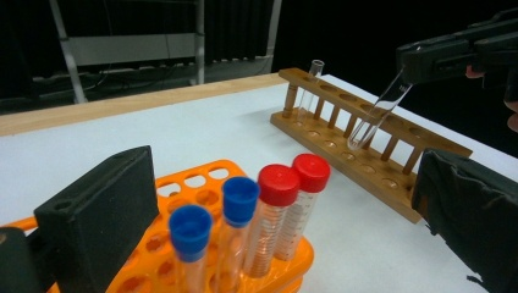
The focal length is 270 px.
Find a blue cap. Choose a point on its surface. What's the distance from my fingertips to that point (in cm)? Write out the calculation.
Where the fingertips would meet: at (281, 164), depth ≈ 11.4 cm
Blue cap: at (191, 217), depth ≈ 10.3 cm
Forward = object depth - fingertip depth = 10.3 - 11.4 = -1.1 cm
Right of the fingertips ≈ -3.6 cm
Down from the fingertips ≈ 2.0 cm
Total distance = √(forward² + right² + down²) = √((-1.1)² + (-3.6)² + 2.0²) = 4.3 cm
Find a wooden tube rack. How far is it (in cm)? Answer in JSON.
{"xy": [385, 177], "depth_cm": 31.8}
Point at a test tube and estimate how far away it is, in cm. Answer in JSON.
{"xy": [279, 181], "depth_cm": 12.6}
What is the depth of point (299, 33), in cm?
139.1
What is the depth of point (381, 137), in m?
0.422
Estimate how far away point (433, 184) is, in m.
0.077
